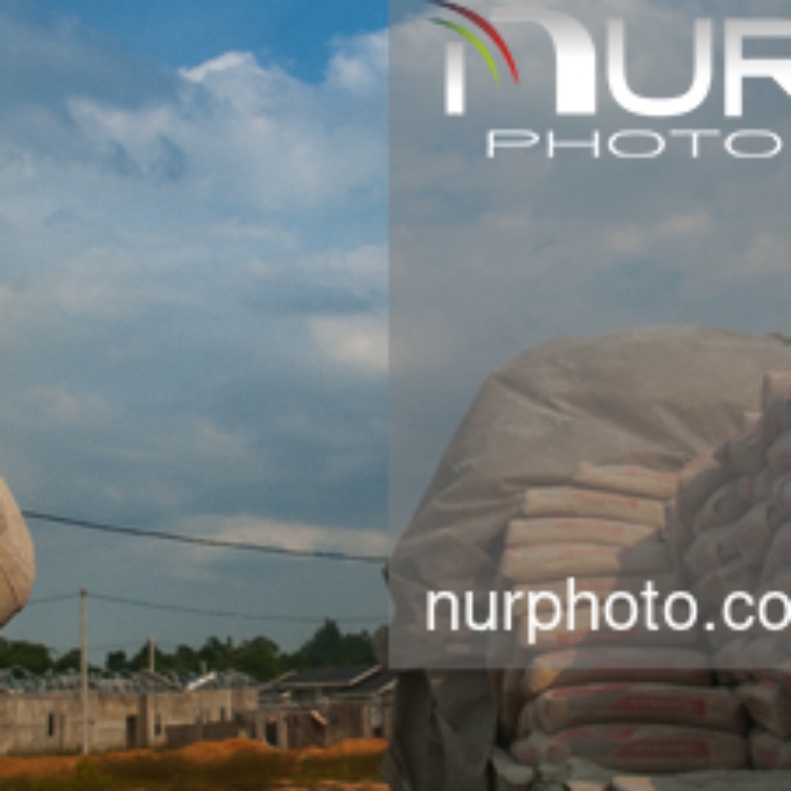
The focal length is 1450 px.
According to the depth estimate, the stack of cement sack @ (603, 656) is 332 cm from the camera.
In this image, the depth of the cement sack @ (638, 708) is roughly 317 cm.
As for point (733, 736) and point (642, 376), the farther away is point (642, 376).
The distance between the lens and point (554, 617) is 346 cm.
